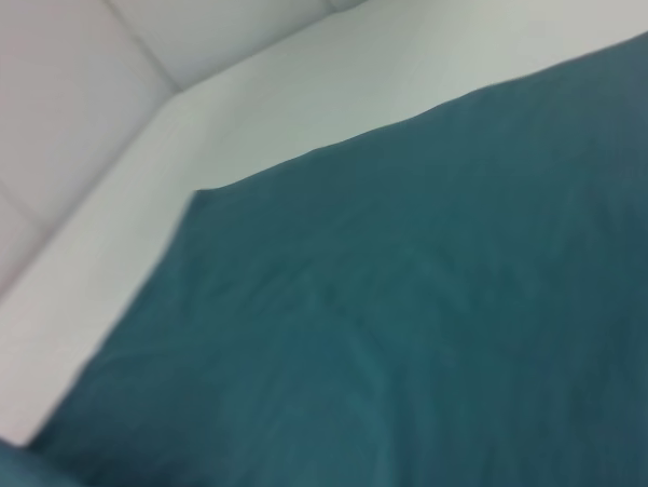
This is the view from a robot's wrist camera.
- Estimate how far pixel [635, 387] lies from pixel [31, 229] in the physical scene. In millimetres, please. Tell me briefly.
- Best guess: 918 millimeters.
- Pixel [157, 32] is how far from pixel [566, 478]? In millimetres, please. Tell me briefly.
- Somewhere around 1072 millimeters.
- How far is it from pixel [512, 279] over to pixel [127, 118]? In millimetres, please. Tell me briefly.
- Just about 940 millimeters.
